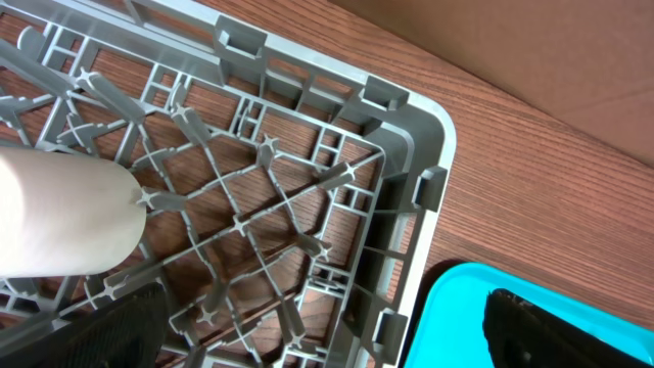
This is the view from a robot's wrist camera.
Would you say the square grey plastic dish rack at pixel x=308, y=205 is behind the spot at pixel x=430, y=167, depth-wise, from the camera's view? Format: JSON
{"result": true}
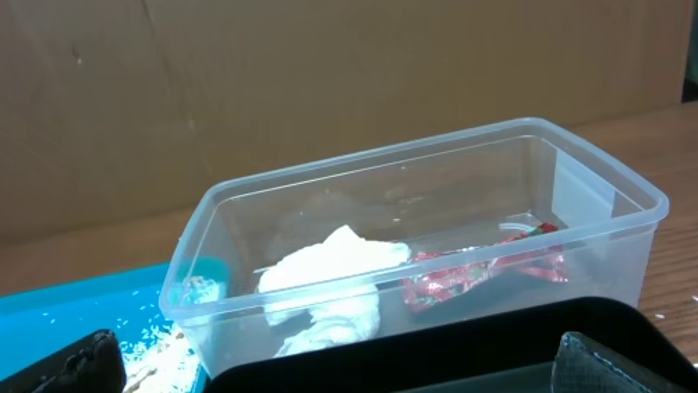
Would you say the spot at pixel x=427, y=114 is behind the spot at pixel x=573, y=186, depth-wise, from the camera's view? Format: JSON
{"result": true}
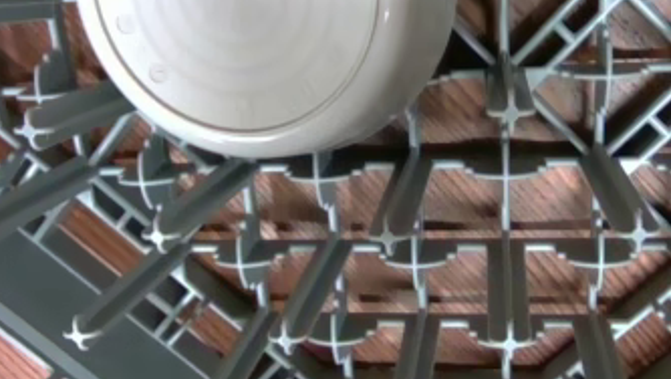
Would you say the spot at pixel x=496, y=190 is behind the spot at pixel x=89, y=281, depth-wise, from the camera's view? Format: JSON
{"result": false}
